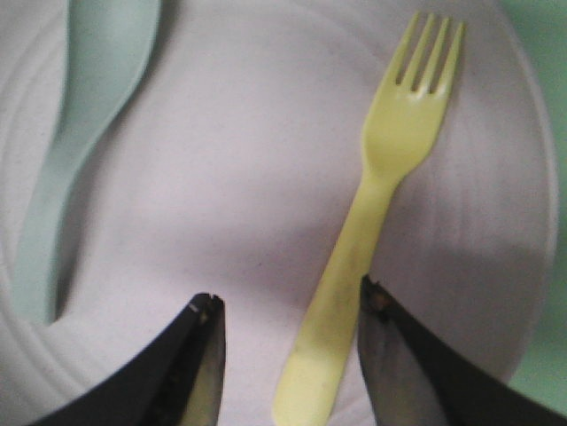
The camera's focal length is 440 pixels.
### State the lateral offset of the spoon at pixel (72, 169) with respect to the gripper tips. Answer in a sentence.
The lateral offset of the spoon at pixel (72, 169) from the gripper fingertips is 8 centimeters left.

### Question for the scene: gripper goes 14 centimeters ahead in its facing direction — is the spoon at pixel (72, 169) still beyond it?
no

